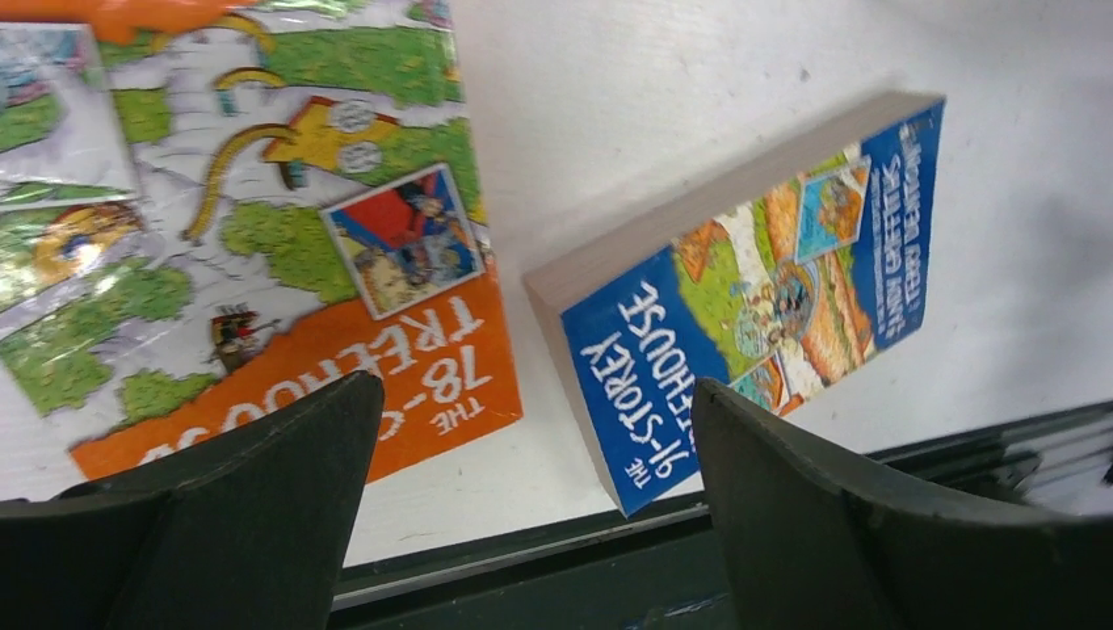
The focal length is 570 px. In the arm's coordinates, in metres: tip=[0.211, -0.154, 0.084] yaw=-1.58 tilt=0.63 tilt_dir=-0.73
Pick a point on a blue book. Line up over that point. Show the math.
Blue book: pixel (755, 288)
Where the gripper would land: (472, 313)
Gap right in the picture ≈ 0.124 m
Gap up in the picture ≈ -0.010 m, after correcting for the viewing angle (in raw pixels, the point is above the landing spot)
Picture right, in the arm's axes = (cos(yaw), sin(yaw)) = (cos(-1.58), sin(-1.58)) = (-0.009, -1.000)
Picture up, in the arm's axes = (-sin(yaw), cos(yaw)) = (1.000, -0.009)
Move = gap right × picture right + gap up × picture up = 0.124 × (-0.009, -1.000) + (-0.010) × (1.000, -0.009) = (-0.011, -0.124) m
New position = tip + move = (0.211, -0.154) + (-0.011, -0.124) = (0.200, -0.278) m
Distance to move = √((-0.011)² + (-0.124)²) = 0.124 m
Lined up before the move (within 0.02 m)? 0.124 ≥ 0.02, so no
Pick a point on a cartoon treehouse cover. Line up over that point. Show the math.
Cartoon treehouse cover: pixel (244, 248)
Where the gripper would land: (472, 313)
Gap right in the picture ≈ -0.063 m
Gap up in the picture ≈ 0.031 m
Picture right, in the arm's axes = (cos(yaw), sin(yaw)) = (cos(-1.58), sin(-1.58)) = (-0.009, -1.000)
Picture up, in the arm's axes = (-sin(yaw), cos(yaw)) = (1.000, -0.009)
Move = gap right × picture right + gap up × picture up = -0.063 × (-0.009, -1.000) + 0.031 × (1.000, -0.009) = (0.032, 0.063) m
New position = tip + move = (0.211, -0.154) + (0.032, 0.063) = (0.243, -0.091) m
Distance to move = √(0.032² + 0.063²) = 0.071 m
Lined up before the move (within 0.02 m)? 0.071 ≥ 0.02, so no
